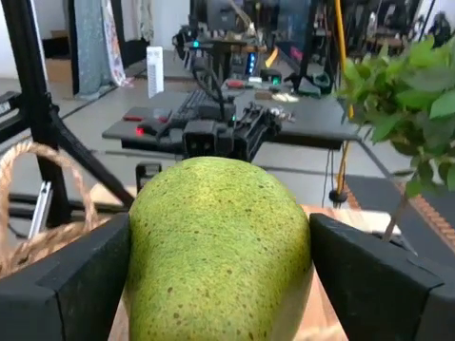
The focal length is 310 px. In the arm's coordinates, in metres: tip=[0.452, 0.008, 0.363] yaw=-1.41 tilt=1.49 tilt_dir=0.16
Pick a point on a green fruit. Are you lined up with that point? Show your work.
Green fruit: at (219, 280)
Where the gripper would land if lowered straight down: (225, 225)
Error right in the picture ≈ -0.004 m
Error up in the picture ≈ -0.032 m
Picture right, in the arm's axes = (cos(yaw), sin(yaw)) = (cos(-1.41), sin(-1.41)) = (0.160, -0.987)
Picture up, in the arm's axes = (-sin(yaw), cos(yaw)) = (0.987, 0.160)
Move = error right × picture right + error up × picture up = -0.004 × (0.160, -0.987) + (-0.032) × (0.987, 0.160) = (-0.032, -0.001) m
Goal = tip + move = (0.452, 0.008) + (-0.032, -0.001) = (0.420, 0.007) m
Distance to move = √((-0.032)² + (-0.001)²) = 0.032 m
Lined up (within 0.02 m)? 0.032 ≥ 0.02, so no
